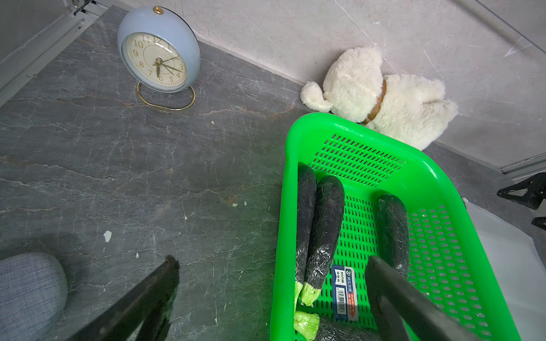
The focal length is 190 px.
For the fingers to point straight at the white plush toy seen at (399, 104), how much horizontal and vertical travel is needed?
1. right 231 mm, up 19 mm
2. left 231 mm, up 19 mm
-> 1.
how far is the hand from the green basket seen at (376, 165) at the finger tips
1. 483 mm
2. 256 mm
3. 909 mm
4. 1712 mm
-> 2.
What's the approach distance from the fingertips to the white plush toy?
1. 292 mm
2. 201 mm
-> 1.
